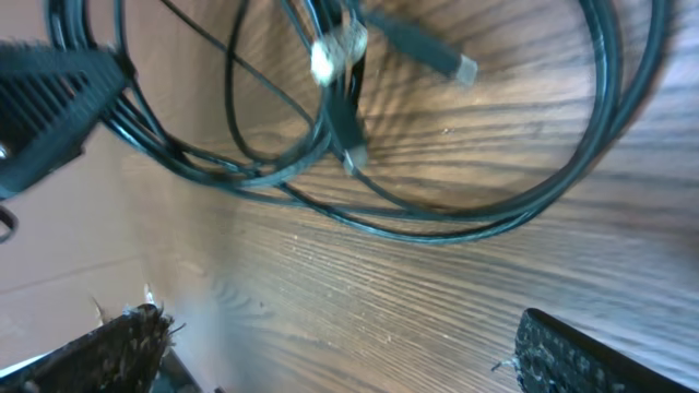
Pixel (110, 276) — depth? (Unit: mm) 795
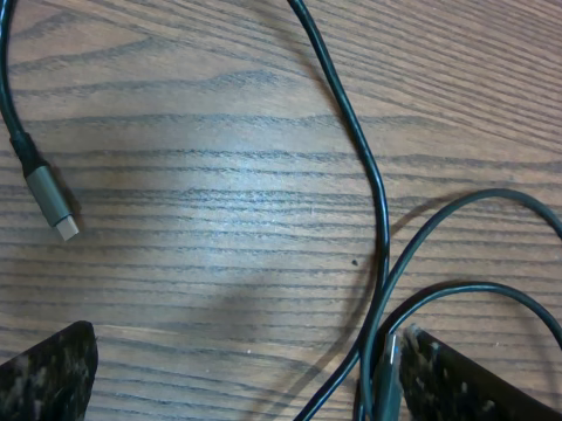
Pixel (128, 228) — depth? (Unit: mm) 150
